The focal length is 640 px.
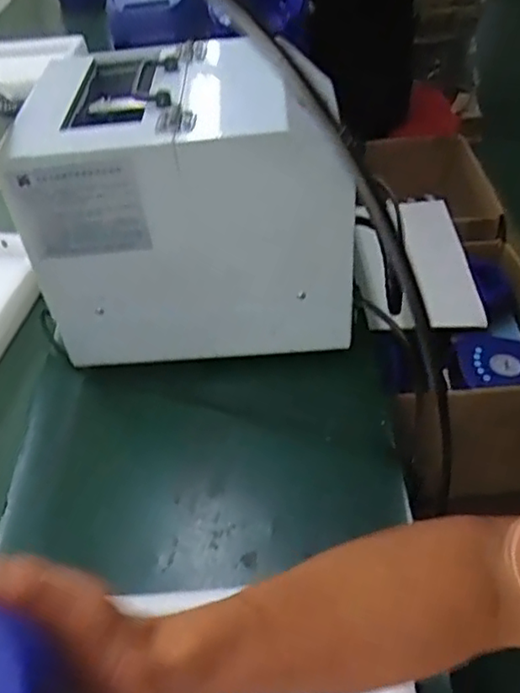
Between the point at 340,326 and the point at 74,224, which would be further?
the point at 340,326

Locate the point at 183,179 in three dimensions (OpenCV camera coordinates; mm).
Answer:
(-73, -158, 606)

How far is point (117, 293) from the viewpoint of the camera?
0.69m

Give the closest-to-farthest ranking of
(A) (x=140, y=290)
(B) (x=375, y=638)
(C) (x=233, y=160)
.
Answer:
(B) (x=375, y=638) < (C) (x=233, y=160) < (A) (x=140, y=290)

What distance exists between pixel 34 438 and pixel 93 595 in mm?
434

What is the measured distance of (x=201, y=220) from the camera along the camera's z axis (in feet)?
2.09

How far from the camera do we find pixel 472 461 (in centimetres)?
115.7

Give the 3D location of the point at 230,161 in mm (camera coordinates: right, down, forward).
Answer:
(-27, -170, 589)

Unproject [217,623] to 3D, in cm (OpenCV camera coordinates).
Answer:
(-2.1, 13.6, 30.6)

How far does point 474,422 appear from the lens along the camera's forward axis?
3.546 feet

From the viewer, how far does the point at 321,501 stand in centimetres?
71.1

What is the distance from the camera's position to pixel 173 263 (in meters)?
0.67

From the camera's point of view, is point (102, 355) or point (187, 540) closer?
point (187, 540)

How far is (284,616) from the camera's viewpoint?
318 mm

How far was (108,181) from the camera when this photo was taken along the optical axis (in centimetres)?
60.8

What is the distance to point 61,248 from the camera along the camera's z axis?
65.1cm

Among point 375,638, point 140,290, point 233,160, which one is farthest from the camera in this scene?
point 140,290

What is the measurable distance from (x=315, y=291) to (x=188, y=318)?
145mm

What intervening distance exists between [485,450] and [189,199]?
766 millimetres

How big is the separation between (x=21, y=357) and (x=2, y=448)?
4.98 inches

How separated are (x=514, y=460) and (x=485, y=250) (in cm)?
43.6

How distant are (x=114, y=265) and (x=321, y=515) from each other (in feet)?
1.18

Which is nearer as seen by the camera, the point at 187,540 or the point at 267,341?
the point at 187,540
